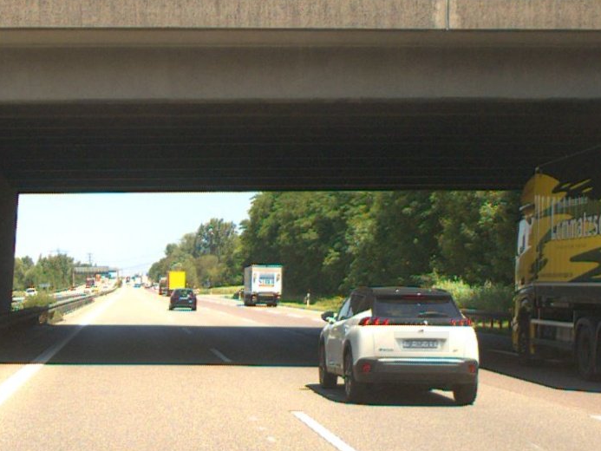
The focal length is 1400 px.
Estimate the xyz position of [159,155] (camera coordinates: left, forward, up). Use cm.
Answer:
(414, 4084, 194)

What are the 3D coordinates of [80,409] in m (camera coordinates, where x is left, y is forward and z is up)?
(2.72, 17.15, -2.18)

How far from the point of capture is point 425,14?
26345mm

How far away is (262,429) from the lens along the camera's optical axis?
15.2 meters

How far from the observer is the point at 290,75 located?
27.3 meters

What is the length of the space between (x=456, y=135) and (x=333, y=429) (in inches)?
863

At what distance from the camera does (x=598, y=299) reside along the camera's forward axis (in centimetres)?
2472

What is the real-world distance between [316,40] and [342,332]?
8.19 meters

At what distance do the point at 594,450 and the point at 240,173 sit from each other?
3356 cm

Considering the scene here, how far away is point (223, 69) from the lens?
88.9ft

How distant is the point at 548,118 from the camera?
33.9 meters

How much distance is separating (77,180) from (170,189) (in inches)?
254

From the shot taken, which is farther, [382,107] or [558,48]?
[382,107]

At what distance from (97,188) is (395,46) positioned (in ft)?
83.8

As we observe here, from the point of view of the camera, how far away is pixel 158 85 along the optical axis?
2682 cm

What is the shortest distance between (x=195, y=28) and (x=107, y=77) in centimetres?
220

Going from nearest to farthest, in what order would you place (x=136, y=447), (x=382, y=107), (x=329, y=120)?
(x=136, y=447)
(x=382, y=107)
(x=329, y=120)

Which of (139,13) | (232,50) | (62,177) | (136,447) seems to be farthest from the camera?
(62,177)

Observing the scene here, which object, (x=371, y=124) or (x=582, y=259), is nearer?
(x=582, y=259)

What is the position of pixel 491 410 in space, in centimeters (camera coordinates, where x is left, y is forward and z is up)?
(-243, 1816, -226)

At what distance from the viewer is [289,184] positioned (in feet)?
164

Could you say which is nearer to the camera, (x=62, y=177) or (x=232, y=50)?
(x=232, y=50)

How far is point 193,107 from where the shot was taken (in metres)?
29.6
